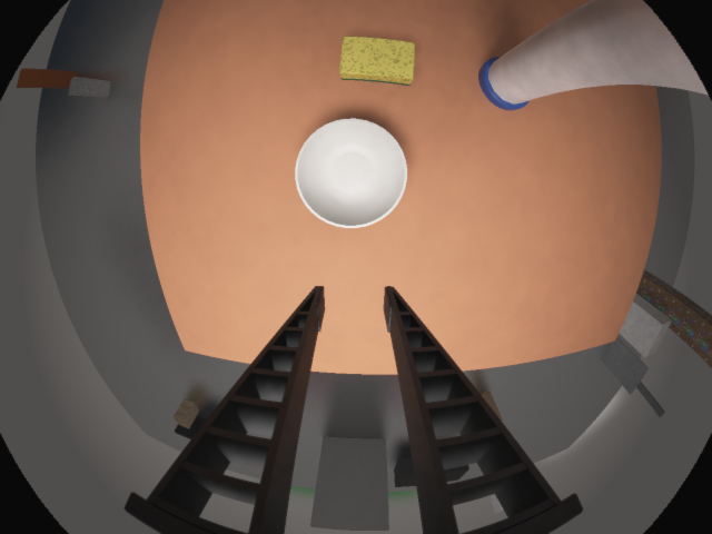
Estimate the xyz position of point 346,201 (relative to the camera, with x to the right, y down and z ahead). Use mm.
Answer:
(-13, -92, 336)

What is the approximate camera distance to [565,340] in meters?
0.434

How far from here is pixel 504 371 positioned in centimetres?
160.9

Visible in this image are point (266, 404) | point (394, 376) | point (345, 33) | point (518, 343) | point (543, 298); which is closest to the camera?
point (266, 404)

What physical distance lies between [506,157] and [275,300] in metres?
0.453

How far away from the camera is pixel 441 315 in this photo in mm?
409

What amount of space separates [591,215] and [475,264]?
11.66 inches

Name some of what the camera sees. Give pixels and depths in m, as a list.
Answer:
- sponge (377, 60): 0.239 m
- bowl (350, 172): 0.323 m

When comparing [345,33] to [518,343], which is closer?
[345,33]

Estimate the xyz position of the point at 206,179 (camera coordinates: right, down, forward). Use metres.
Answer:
(-0.246, -0.144, 0.332)

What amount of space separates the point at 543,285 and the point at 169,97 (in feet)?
2.585

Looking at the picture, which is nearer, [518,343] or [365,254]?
[365,254]

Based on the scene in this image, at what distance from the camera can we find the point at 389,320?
10.7 centimetres

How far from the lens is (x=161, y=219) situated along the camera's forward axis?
358mm

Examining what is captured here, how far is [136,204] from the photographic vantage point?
1.196 metres

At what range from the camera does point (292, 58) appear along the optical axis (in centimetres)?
25.9

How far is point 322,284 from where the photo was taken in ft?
1.291

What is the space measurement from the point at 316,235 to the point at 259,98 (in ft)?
0.768
